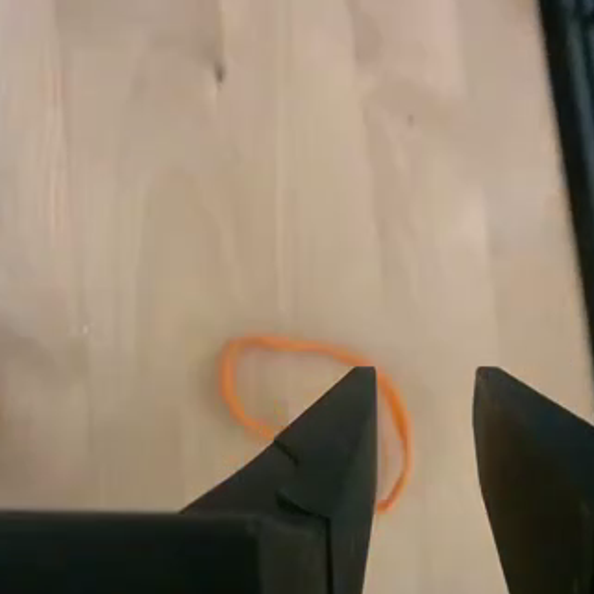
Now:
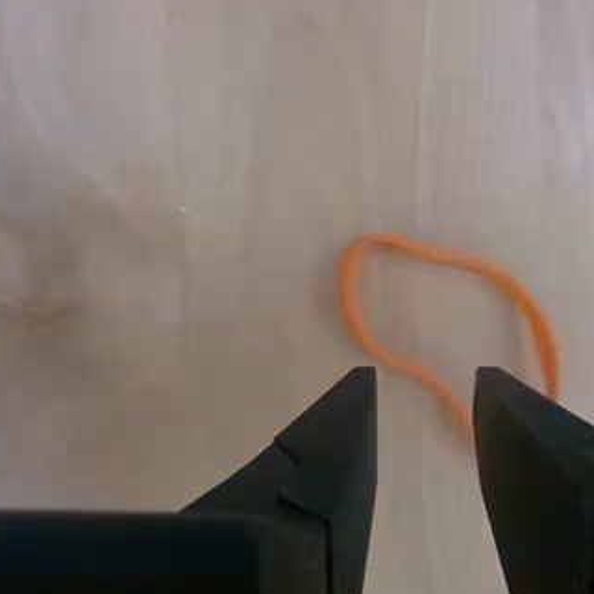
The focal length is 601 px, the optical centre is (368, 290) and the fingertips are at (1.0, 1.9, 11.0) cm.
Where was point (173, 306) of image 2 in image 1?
[78, 408]
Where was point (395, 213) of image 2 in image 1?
[262, 317]
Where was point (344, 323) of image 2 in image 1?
[225, 409]
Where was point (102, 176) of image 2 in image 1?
[16, 309]
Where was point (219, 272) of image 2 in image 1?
[117, 377]
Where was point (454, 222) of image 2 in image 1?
[312, 320]
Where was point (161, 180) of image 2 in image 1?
[65, 307]
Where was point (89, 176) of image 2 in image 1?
[5, 310]
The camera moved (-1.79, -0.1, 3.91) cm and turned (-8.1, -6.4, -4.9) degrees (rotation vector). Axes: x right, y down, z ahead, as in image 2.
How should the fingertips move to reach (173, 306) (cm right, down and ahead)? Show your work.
Match in image 1: (78, 408)
Lens distortion: small
Without the rotation = (78, 408) rotated by (8.1, 6.4, 4.9) degrees = (155, 297)
Parallax in x = 155 - 173 = -18 px
Pixels from centre = 155 - 368 = -213 px
Depth = (focal length × move right - pixels from centre × move ahead) / parallax = (601 × (-1.79) - (-213) × 3.91) / (-18) = (-1075.79 - (-832.83)) / (-18) = -242.96 / (-18) = 13.5 cm
Right of the camera = (x - centre x) × depth / focal length = (173 - 368) × 13.5 / 601 = -4.4 cm
Down from the camera = (y - centre y) × depth / focal length = (306 - 290) × 13.5 / 601 = 0.4 cm
From the fingertips = (right, down, depth) - fingertips = (-4.4, 0.4, 13.5) - (1.0, 1.9, 11.0) = (-5.4, -1.5, 2.5) cm
Would the fingertips close on that exact spot? no
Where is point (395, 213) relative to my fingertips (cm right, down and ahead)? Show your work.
Match in image 1: (262, 317)
Lens distortion: small
Without the rotation = (262, 317) rotated by (8.1, 6.4, 4.9) degrees = (332, 226)
Parallax in x = 332 - 395 = -63 px
Pixels from centre = 332 - 368 = -36 px
Depth = (focal length × move right - pixels from centre × move ahead) / parallax = (601 × (-1.79) - (-36) × 3.91) / (-63) = (-1075.79 - (-140.76)) / (-63) = -935.03 / (-63) = 14.8 cm
Right of the camera = (x - centre x) × depth / focal length = (395 - 368) × 14.8 / 601 = 0.7 cm
Down from the camera = (y - centre y) × depth / focal length = (213 - 290) × 14.8 / 601 = -1.9 cm
From the fingertips = (right, down, depth) - fingertips = (0.7, -1.9, 14.8) - (1.0, 1.9, 11.0) = (-0.3, -3.8, 3.8) cm
Would the fingertips close on that exact spot? no
